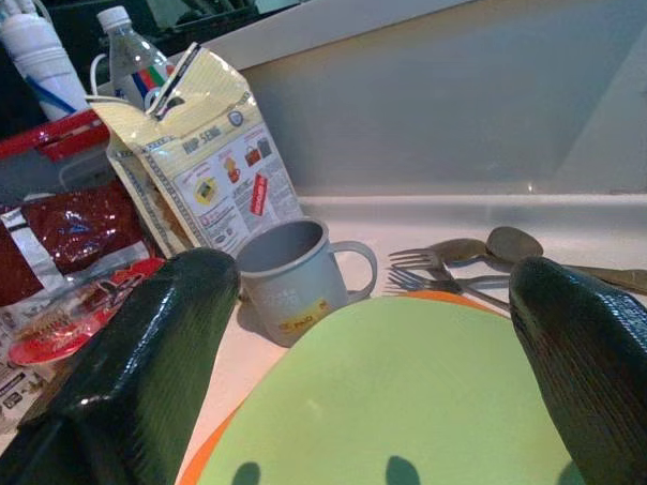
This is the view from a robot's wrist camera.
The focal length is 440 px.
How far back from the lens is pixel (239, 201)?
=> ~440 mm
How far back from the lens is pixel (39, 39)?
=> ~506 mm
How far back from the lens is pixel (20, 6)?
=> ~499 mm
